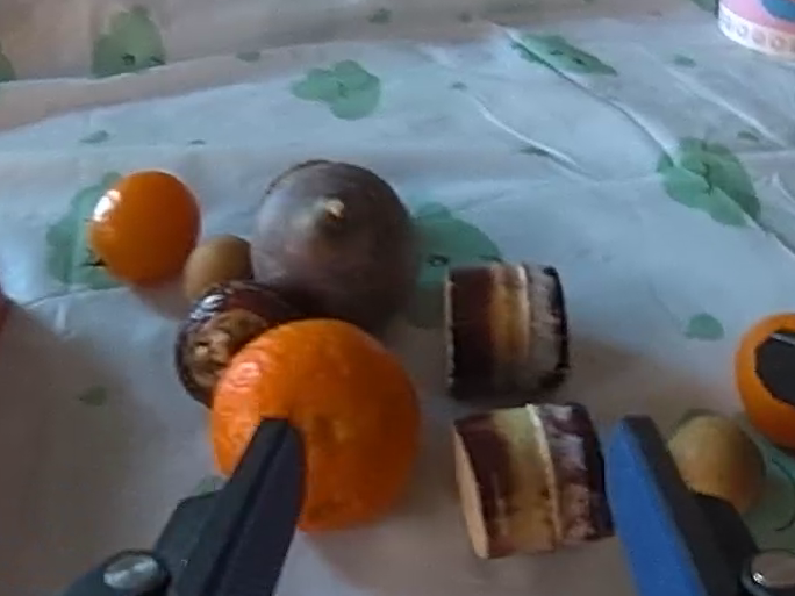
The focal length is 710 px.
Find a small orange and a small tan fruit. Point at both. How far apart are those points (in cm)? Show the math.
Small orange: at (329, 380), depth ≈ 13.8 cm
Small tan fruit: at (716, 458), depth ≈ 14.4 cm
Gap across the image ≈ 8.4 cm
Depth gap = 14.4 − 13.8 = 0.6 cm
Total distance = √(gap across the image² + depth gap²) = √(8.4² + 0.6²) = 8.4 cm
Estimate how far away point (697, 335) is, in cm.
20.6
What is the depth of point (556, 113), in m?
0.315
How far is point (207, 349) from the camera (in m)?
0.166
